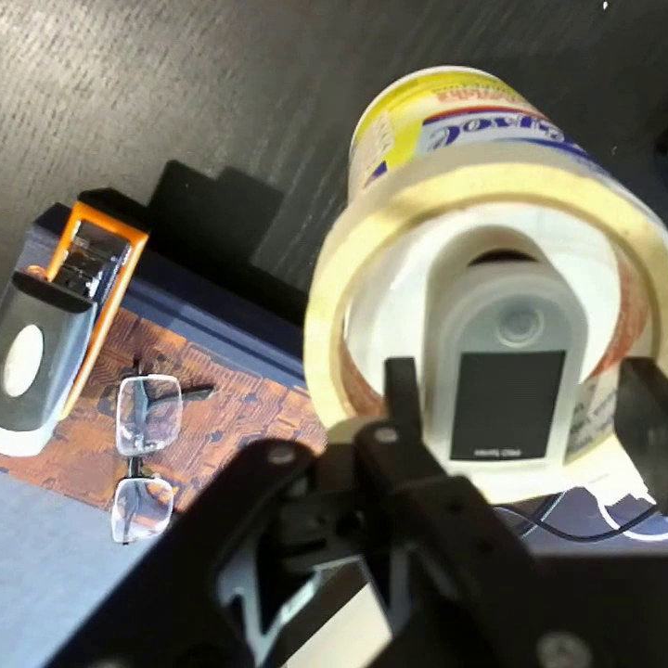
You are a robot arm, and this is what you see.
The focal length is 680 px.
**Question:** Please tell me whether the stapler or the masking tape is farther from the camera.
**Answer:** The stapler.

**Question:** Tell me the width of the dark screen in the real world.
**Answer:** 1.0 in.

